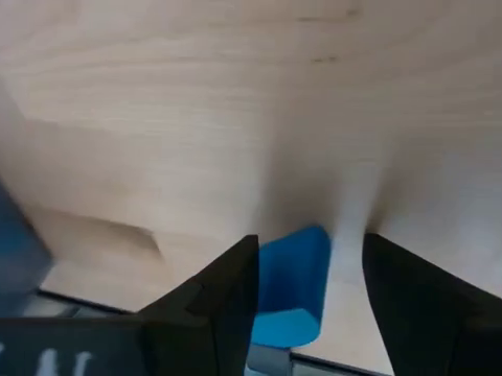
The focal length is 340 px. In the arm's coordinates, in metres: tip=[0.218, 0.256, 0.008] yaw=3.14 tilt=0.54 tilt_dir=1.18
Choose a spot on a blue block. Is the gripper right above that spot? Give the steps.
Blue block: at (291, 277)
Spot straight below the gripper: (308, 246)
Error right in the image ≈ -0.003 m
Error up in the image ≈ -0.001 m
Image right, in the arm's axes = (cos(yaw), sin(yaw)) = (cos(3.14), sin(3.14)) = (-1.000, 0.002)
Image up, in the arm's axes = (-sin(yaw), cos(yaw)) = (-0.002, -1.000)
Move = error right * image right + error up * image up = -0.003 * (-1.000, 0.002) + (-0.001) * (-0.002, -1.000) = (0.003, 0.001) m
New position = tip + move = (0.218, 0.256) + (0.003, 0.001) = (0.221, 0.257) m
Distance to move = sqrt(0.003^2 + 0.001^2) = 0.003 m
Lined up (within 0.02 m)? 0.003 < 0.02, so yes
